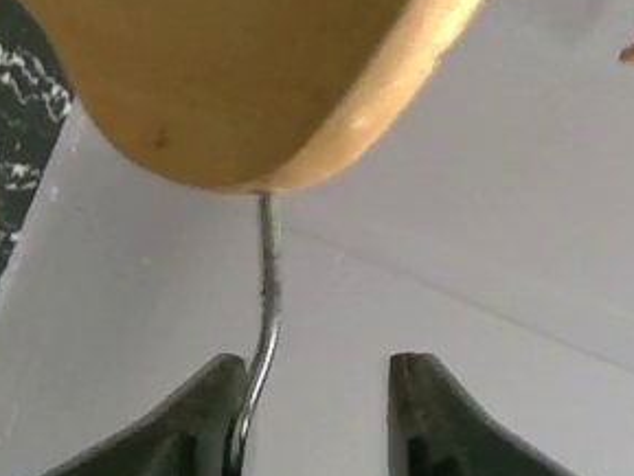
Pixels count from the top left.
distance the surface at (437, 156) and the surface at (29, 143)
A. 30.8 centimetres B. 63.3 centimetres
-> A
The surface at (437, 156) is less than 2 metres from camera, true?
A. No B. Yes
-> B
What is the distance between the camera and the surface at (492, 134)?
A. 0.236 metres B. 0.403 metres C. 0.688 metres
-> C
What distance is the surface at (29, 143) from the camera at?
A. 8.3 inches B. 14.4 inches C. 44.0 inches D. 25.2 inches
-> D
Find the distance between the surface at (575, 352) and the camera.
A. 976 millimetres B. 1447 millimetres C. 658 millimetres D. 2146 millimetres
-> C
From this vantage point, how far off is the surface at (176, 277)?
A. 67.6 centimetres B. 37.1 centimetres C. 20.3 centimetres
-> A
